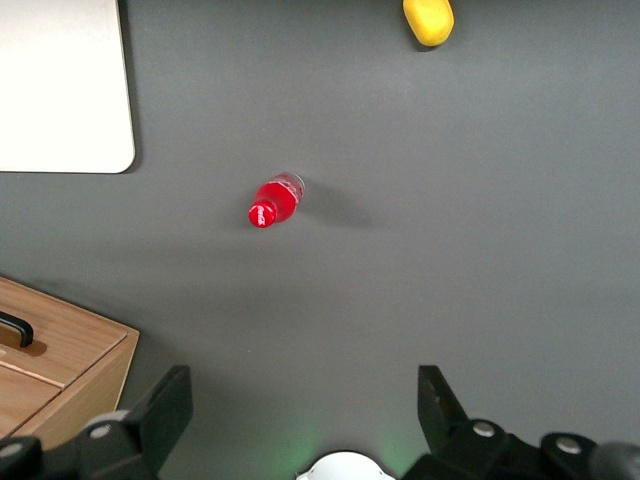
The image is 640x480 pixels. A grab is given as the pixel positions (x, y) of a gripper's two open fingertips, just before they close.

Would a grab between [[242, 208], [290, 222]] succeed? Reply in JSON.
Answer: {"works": true}

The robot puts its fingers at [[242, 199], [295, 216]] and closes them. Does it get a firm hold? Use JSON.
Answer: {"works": true}

